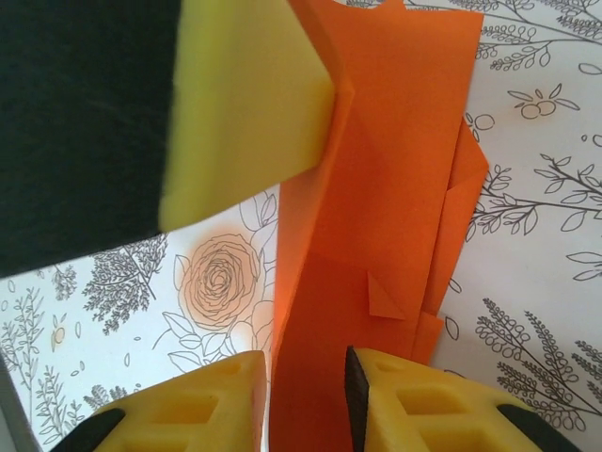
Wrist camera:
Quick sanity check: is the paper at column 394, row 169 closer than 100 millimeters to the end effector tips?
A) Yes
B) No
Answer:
A)
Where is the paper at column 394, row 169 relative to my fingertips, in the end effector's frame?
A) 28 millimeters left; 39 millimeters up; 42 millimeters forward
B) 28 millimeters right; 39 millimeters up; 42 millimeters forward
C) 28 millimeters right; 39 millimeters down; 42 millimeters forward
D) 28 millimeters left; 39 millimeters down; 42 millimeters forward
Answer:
B)
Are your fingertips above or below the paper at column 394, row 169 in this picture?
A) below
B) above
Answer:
A)
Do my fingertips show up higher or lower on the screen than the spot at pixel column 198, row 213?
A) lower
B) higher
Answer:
A)
